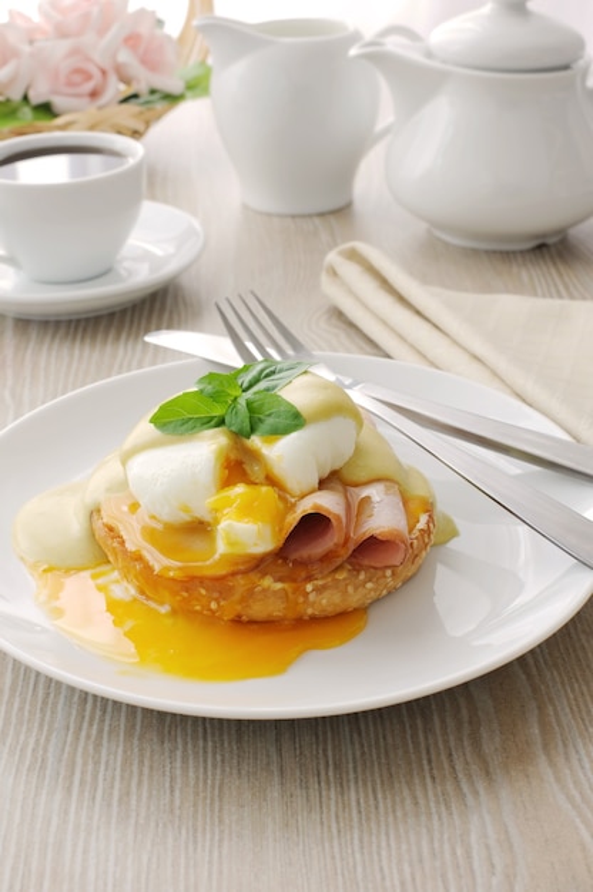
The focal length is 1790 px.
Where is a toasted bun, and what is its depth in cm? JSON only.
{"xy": [267, 580], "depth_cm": 60.8}
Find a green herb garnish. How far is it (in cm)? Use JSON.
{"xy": [235, 402], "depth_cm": 63.1}
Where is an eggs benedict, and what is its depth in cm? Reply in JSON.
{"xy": [245, 503], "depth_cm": 60.3}
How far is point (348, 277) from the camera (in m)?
0.915
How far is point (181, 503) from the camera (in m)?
0.611
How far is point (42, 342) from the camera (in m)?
0.898
